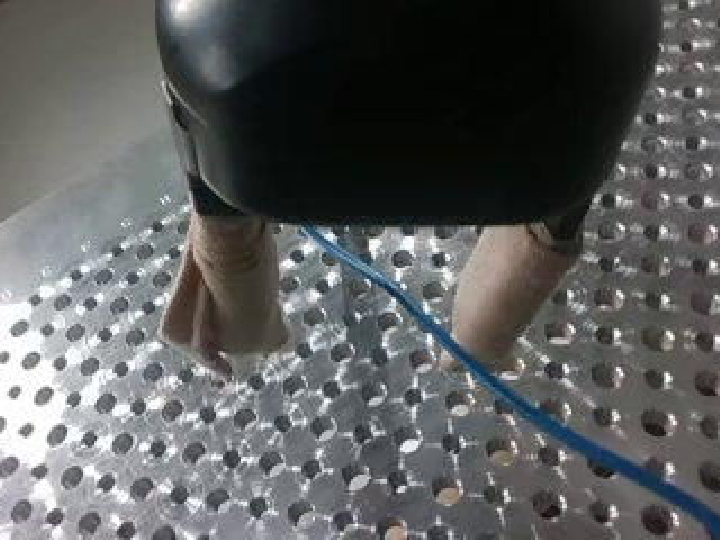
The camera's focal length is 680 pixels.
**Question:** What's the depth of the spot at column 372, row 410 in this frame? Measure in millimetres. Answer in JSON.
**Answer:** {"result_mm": 221}

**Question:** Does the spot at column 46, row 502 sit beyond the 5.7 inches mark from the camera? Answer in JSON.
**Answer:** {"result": true}

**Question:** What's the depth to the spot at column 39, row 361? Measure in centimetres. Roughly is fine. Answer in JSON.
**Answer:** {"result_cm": 27}

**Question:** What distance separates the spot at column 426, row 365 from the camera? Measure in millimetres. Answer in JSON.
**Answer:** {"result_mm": 227}

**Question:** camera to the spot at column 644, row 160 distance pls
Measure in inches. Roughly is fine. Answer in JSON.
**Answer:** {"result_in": 10}

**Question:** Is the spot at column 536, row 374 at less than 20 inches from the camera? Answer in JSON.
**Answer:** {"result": true}

